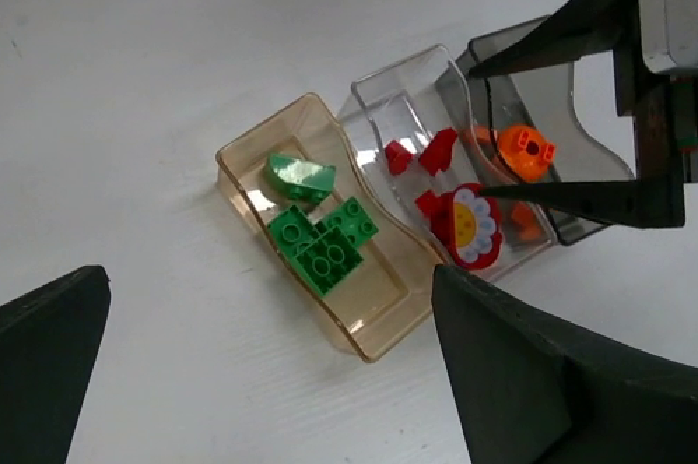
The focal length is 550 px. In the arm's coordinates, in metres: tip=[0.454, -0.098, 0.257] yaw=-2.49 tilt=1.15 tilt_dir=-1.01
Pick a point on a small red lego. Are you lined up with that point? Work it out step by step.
Small red lego: at (434, 160)
Going straight down, the gripper lands at: (216, 328)
Gap right in the picture ≈ 0.160 m
Gap up in the picture ≈ 0.124 m
Picture right, in the arm's axes = (cos(yaw), sin(yaw)) = (cos(-2.49), sin(-2.49)) = (-0.795, -0.606)
Picture up, in the arm's axes = (-sin(yaw), cos(yaw)) = (0.606, -0.795)
Move = gap right · picture right + gap up · picture up = 0.160 · (-0.795, -0.606) + 0.124 · (0.606, -0.795) = (-0.052, -0.196) m
New position = tip + move = (0.454, -0.098) + (-0.052, -0.196) = (0.402, -0.294) m
Length of the move = √((-0.052)² + (-0.196)²) = 0.203 m
Lined up (within 0.02 m)? 0.203 ≥ 0.02, so no
